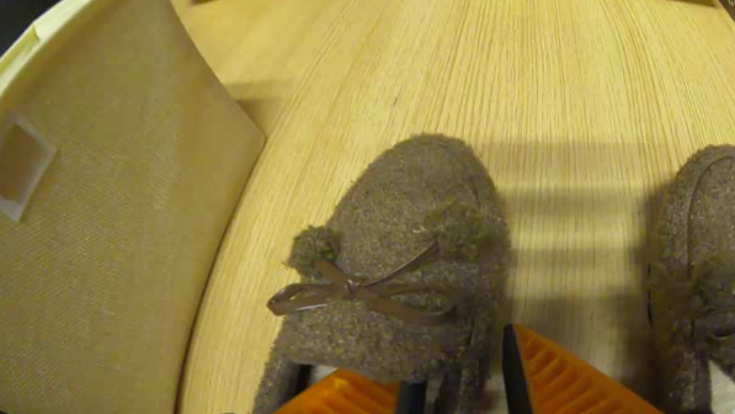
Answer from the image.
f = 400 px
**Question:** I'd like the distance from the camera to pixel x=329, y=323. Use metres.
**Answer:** Pixel x=329, y=323 sits about 0.124 metres away.

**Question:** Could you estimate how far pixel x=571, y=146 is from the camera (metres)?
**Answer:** 0.218 metres from the camera.

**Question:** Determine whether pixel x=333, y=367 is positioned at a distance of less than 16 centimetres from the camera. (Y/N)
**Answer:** Y.

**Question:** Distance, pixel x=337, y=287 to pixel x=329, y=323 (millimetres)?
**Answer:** Looks like 14 millimetres.

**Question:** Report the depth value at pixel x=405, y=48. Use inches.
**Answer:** The depth is 12.0 inches.

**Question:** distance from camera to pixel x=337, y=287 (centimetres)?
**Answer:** It's roughly 13.2 centimetres from the lens.

